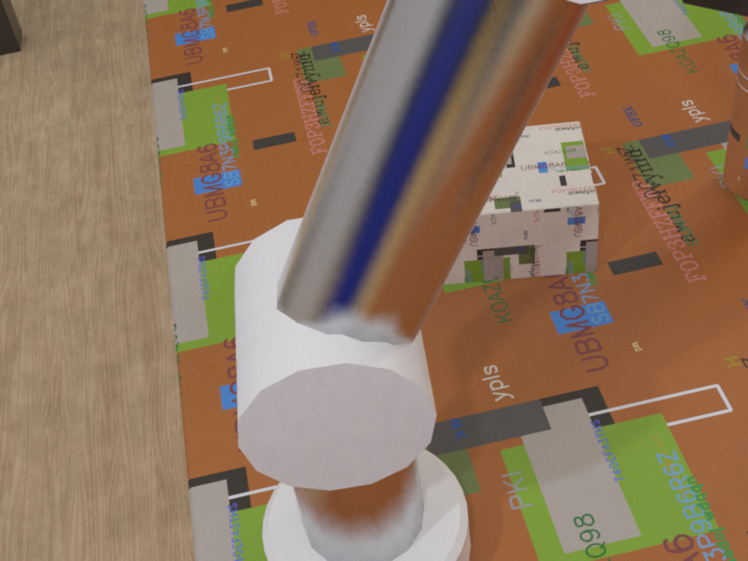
[request] How far is the surface at <685, 242> from where the picture was taken, in centimetres?
[reply] 79.4 cm
[request] distance camera the surface at <440, 122>
[centimetres]
[reply] 40.0 cm
[request] In this picture, how far from the camera is the surface at <130, 132>, in centimetres?
[reply] 258.7 cm
[request] From the camera, how far is the surface at <621, 4>, in centimetres?
[reply] 102.1 cm
[request] The surface at <130, 132> to the surface at <513, 232>, how far, in centimetres?
[reply] 197.1 cm
[request] Which is closest to the camera between the surface at <335, 480> and the surface at <546, 227>?
[reply] The surface at <335, 480>
[request] What's the distance to the surface at <513, 232> from the camera position, in centimetres?
[reply] 75.5 cm
